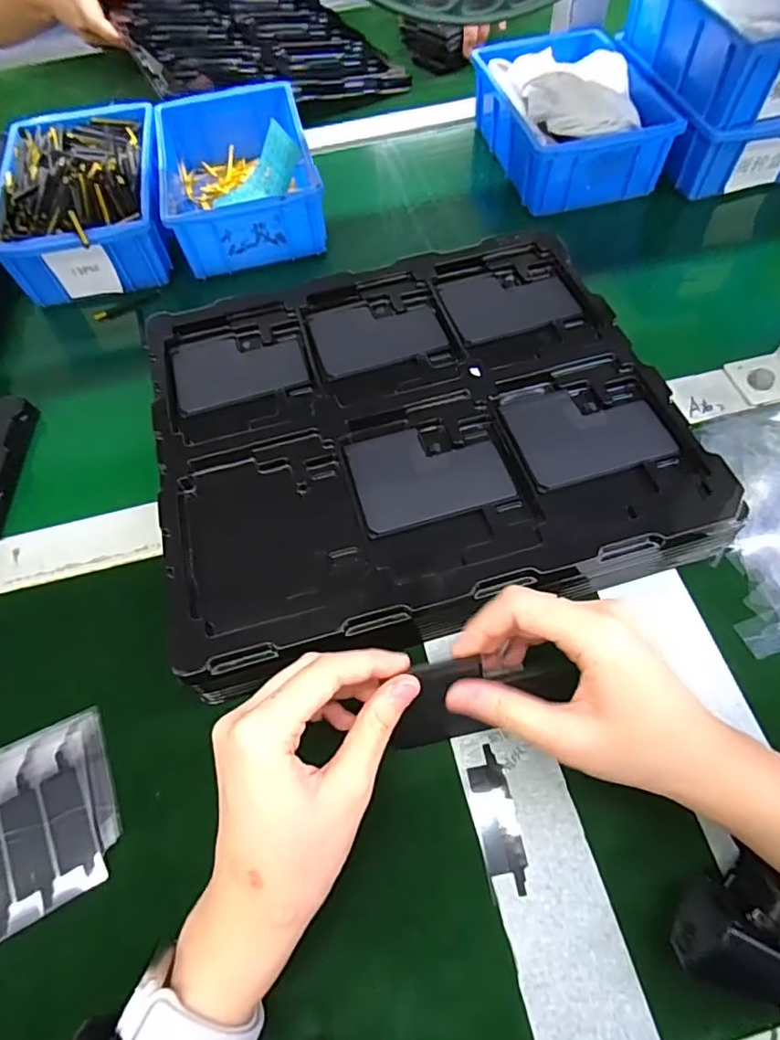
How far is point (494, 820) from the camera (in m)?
0.281
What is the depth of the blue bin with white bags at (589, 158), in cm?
55.2
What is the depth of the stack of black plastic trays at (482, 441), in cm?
37.6
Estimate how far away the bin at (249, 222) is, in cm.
53.2
